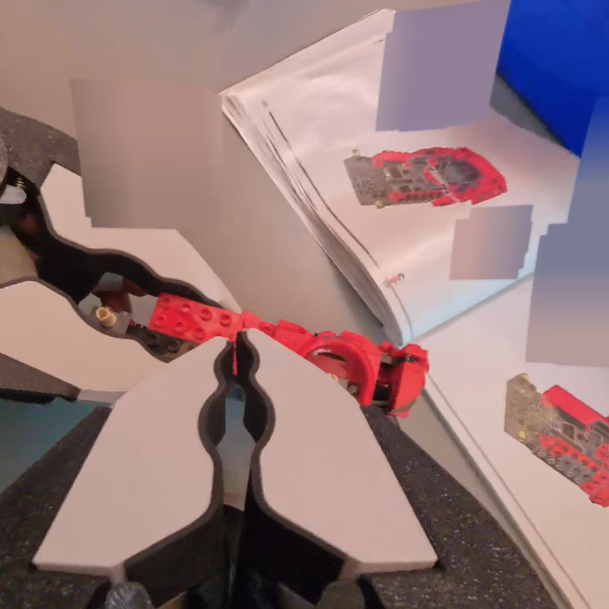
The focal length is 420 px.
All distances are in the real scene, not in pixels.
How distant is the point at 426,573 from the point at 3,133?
0.175 meters

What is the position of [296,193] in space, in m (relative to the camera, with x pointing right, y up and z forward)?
(-0.007, 0.061, 0.258)

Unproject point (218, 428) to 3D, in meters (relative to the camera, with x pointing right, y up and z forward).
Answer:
(-0.022, -0.032, 0.100)

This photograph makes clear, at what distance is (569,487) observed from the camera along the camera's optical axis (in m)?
0.215

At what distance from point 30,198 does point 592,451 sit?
0.278m

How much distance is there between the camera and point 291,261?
0.244 metres

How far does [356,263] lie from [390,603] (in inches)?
7.39

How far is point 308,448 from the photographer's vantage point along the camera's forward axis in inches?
3.20

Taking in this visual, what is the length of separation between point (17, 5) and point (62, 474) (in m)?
0.347

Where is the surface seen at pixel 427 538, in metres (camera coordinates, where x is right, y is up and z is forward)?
(0.020, -0.038, 0.066)

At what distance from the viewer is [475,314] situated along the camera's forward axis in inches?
9.57

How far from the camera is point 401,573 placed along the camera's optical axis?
6.0 cm

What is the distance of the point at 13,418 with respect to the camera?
7.54 inches

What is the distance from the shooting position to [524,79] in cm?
29.0

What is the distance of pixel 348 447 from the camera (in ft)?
0.273

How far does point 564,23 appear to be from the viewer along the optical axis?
0.841 feet
